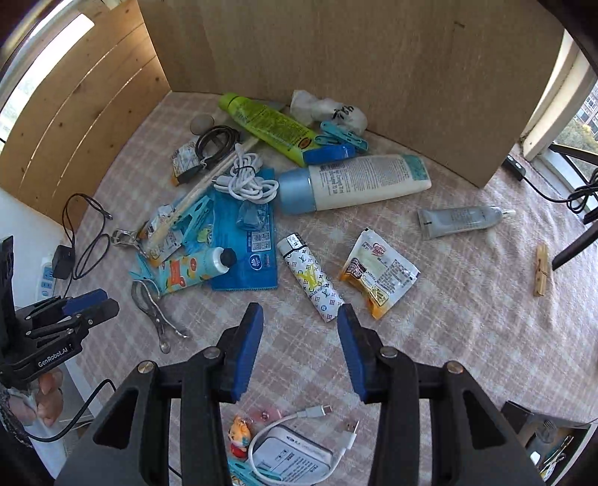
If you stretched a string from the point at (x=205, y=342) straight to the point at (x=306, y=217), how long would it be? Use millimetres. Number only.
157

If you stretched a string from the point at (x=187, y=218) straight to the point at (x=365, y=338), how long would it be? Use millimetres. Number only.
211

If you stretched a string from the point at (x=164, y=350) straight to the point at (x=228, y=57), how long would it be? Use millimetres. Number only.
367

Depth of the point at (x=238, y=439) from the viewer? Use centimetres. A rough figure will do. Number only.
15

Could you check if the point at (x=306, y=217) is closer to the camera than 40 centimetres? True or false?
True

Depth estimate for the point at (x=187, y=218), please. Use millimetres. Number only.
223

